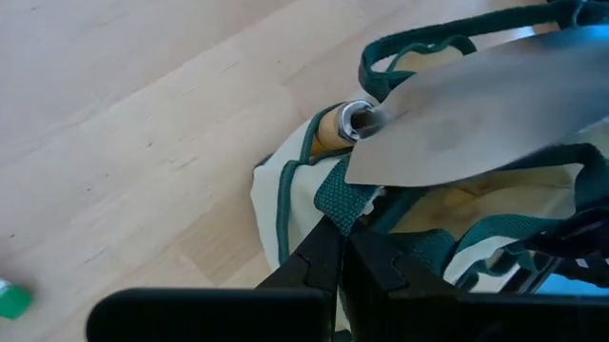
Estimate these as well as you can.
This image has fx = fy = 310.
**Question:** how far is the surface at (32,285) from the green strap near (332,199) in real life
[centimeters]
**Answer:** Estimated: 20.7cm.

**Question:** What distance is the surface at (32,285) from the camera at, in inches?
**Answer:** Approximately 7.4in.

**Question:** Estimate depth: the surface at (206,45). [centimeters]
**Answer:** About 22.4cm from the camera.

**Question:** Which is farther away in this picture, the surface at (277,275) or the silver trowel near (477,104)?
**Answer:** The silver trowel near (477,104) lies farther out.

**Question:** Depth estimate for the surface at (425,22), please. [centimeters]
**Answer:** 28.7cm.

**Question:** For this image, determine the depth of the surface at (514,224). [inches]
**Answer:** 4.6in, roughly.

